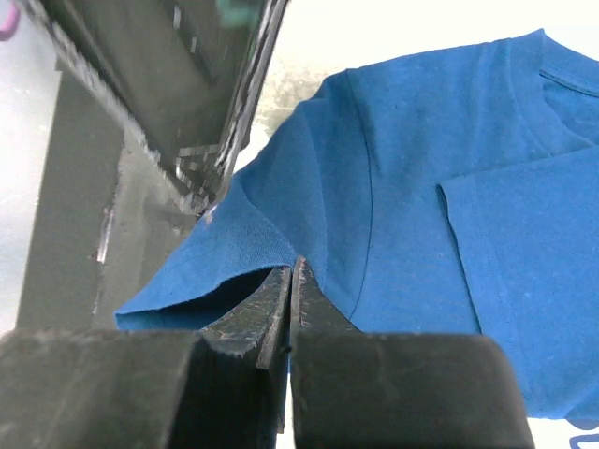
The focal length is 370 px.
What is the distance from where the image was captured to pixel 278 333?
80 millimetres

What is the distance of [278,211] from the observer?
0.188 meters

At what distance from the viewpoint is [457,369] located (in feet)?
0.104

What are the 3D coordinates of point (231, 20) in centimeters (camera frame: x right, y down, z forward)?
(-1.6, -4.4, 7.9)

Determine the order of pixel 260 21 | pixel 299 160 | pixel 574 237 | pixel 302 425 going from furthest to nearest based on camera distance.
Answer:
pixel 574 237 → pixel 299 160 → pixel 260 21 → pixel 302 425

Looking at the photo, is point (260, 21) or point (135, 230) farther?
point (135, 230)

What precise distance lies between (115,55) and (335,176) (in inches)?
7.34

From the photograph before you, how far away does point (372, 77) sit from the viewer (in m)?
0.254

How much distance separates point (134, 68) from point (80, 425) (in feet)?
0.246

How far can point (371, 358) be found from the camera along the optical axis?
32 mm

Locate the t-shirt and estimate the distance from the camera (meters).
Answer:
(440, 140), 0.254 meters

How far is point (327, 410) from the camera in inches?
1.17

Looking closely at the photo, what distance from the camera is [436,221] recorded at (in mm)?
250

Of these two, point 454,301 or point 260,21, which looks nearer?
point 260,21

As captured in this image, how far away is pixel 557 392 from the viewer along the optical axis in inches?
9.15

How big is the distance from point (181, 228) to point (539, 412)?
265 mm

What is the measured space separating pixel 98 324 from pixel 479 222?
0.271 meters

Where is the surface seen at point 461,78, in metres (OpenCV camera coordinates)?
(0.109, -0.102, 0.257)
